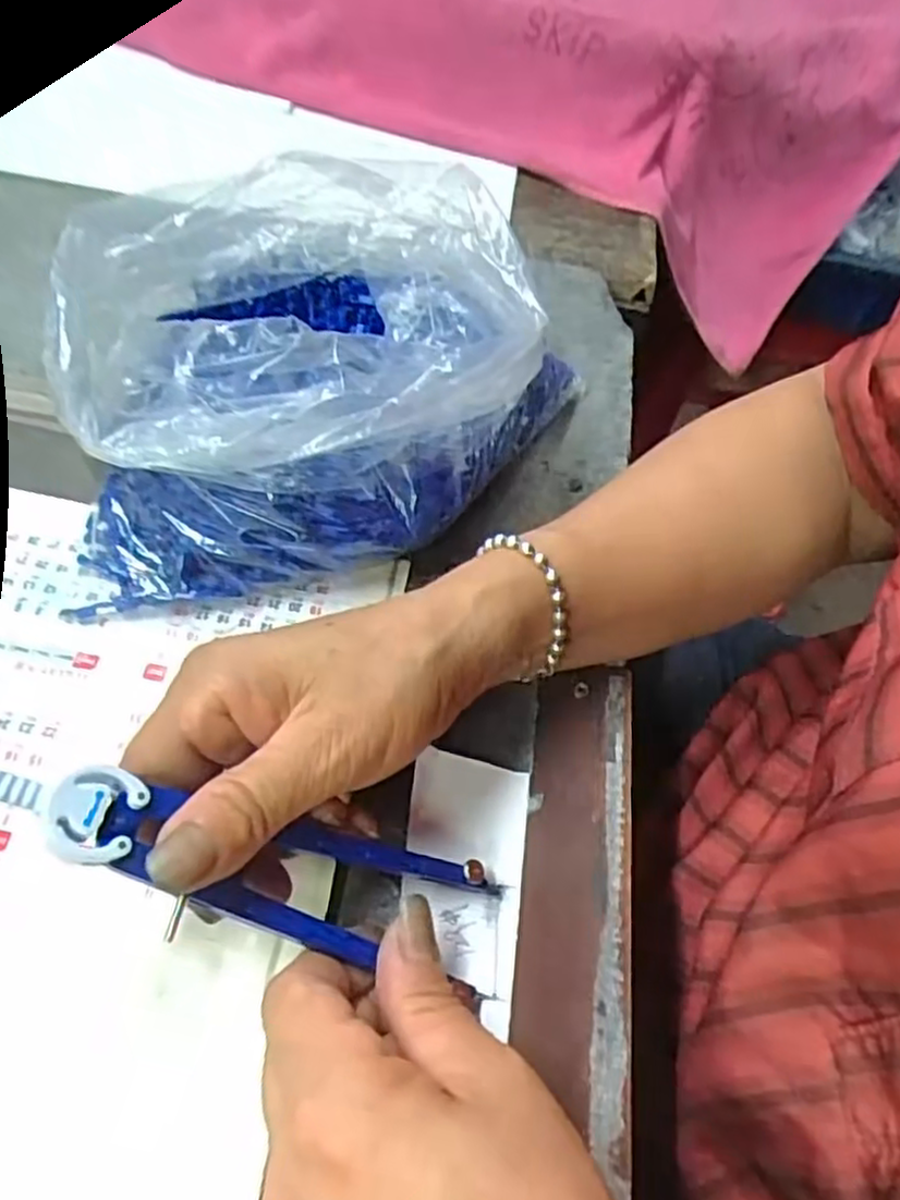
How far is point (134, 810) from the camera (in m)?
0.220
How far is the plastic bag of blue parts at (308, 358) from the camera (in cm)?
34.0
